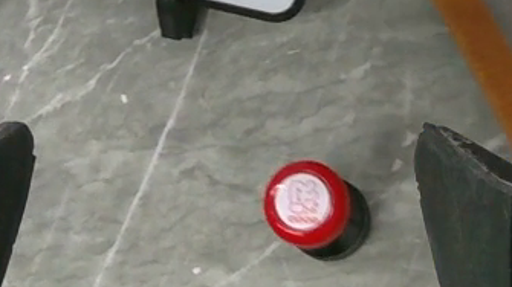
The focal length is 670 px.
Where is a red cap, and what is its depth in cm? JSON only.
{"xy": [306, 196], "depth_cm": 27.0}
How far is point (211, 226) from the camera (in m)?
0.353
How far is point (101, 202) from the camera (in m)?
0.374
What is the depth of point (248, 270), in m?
0.341
